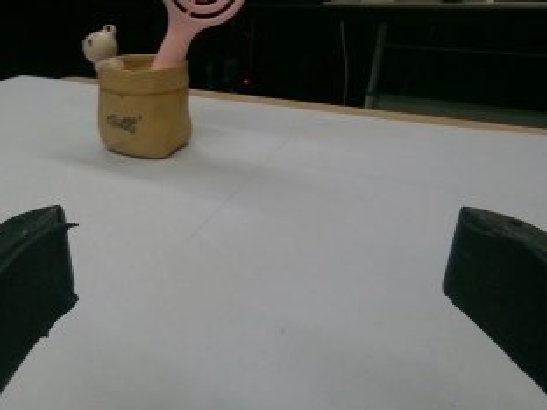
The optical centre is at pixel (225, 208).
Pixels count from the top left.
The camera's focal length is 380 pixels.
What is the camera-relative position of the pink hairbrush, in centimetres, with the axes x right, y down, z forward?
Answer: (-3.1, -14.7, 30.7)
